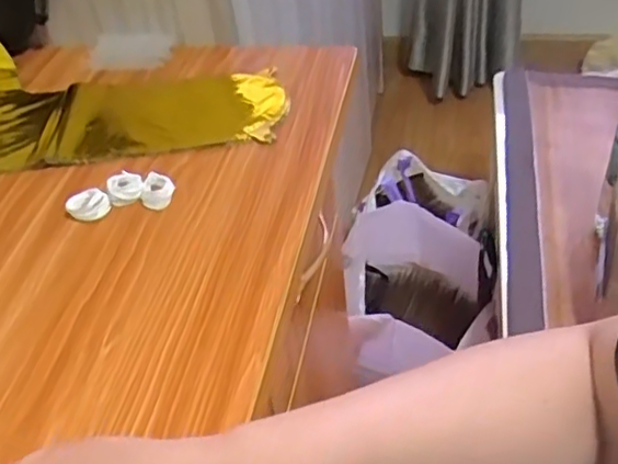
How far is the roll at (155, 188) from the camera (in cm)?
51.7
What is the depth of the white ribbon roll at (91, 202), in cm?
51.1
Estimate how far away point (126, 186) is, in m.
0.518
